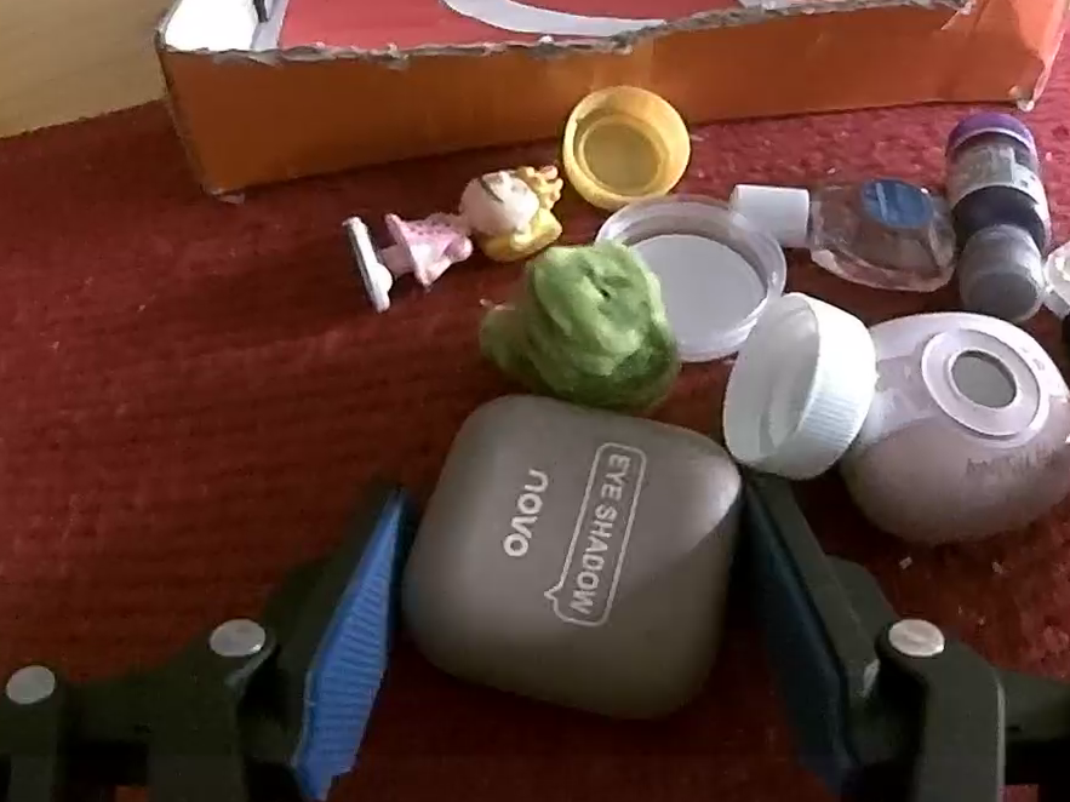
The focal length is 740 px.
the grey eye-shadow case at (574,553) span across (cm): 4.7
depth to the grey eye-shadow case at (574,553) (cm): 10.4
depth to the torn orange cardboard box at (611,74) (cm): 18.1
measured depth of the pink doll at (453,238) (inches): 6.5
